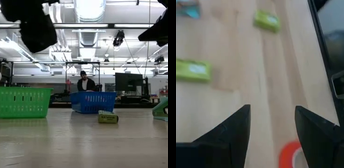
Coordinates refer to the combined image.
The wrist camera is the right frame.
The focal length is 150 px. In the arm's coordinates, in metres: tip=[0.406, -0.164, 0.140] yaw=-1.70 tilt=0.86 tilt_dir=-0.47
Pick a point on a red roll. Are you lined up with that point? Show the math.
Red roll: pixel (288, 154)
Going straight down, the gripper lands at: (236, 133)
Error right in the picture ≈ 0.074 m
Error up in the picture ≈ -0.026 m
Picture right, in the arm's axes = (cos(yaw), sin(yaw)) = (cos(-1.70), sin(-1.70)) = (-0.129, -0.992)
Picture up, in the arm's axes = (-sin(yaw), cos(yaw)) = (0.992, -0.129)
Move = error right * picture right + error up * picture up = 0.074 * (-0.129, -0.992) + (-0.026) * (0.992, -0.129) = (-0.035, -0.070) m
New position = tip + move = (0.406, -0.164) + (-0.035, -0.070) = (0.371, -0.234) m
Distance to move = sqrt((-0.035)^2 + (-0.070)^2) = 0.078 m
Lined up (within 0.02 m)? 0.078 >= 0.02, so no
